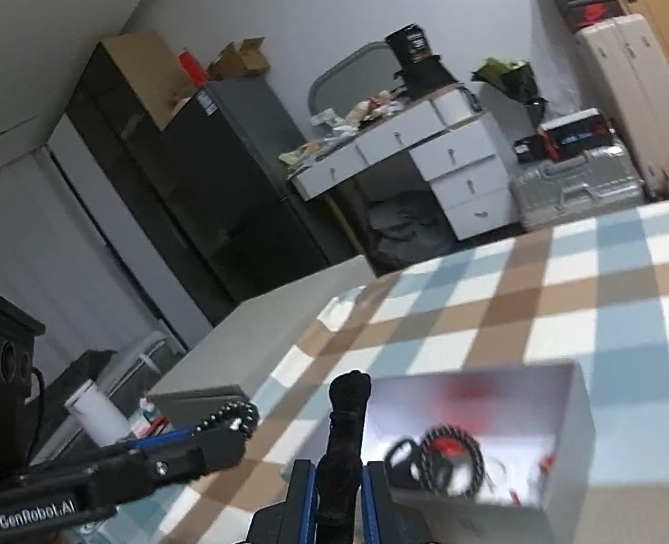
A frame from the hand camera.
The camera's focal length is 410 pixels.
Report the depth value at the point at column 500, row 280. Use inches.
18.8 in from the camera.
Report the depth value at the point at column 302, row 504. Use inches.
3.4 in from the camera.
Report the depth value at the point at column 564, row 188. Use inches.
48.9 in from the camera.
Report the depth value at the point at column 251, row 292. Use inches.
105.3 in from the camera.
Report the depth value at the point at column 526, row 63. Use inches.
59.3 in from the camera.
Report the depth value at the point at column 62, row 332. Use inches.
114.8 in from the camera.
